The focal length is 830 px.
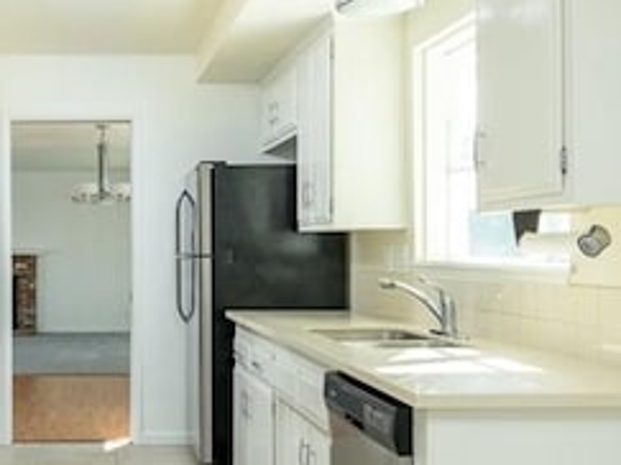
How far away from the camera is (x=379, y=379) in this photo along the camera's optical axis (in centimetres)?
214

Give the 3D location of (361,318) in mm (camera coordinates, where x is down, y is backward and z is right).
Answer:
(421, -4213, 222)

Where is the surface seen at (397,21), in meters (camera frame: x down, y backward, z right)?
(-0.96, -4.05, 0.36)

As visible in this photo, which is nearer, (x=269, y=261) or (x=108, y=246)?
(x=269, y=261)

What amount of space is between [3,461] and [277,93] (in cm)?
264

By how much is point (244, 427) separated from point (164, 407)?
1.16 m

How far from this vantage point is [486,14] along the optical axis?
2491mm

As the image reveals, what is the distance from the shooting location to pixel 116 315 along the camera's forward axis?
1236 cm

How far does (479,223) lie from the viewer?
3.56 meters

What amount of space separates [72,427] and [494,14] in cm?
416

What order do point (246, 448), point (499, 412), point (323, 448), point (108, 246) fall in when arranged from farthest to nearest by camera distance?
point (108, 246) > point (246, 448) > point (323, 448) > point (499, 412)

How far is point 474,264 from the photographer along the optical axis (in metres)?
3.40

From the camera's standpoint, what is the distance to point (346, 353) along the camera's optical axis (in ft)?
8.52

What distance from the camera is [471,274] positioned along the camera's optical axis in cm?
338

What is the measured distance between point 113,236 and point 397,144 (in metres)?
8.99

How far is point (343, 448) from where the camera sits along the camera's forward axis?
7.78ft

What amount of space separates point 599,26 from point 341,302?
2.70 meters

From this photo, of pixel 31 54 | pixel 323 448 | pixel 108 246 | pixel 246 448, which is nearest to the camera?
pixel 323 448

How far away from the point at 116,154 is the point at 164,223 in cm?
540

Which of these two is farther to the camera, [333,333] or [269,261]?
[269,261]

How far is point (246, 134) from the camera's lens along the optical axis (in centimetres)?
534

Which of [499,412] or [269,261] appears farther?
[269,261]

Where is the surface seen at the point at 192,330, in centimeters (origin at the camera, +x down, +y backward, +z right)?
(61, -510, -73)
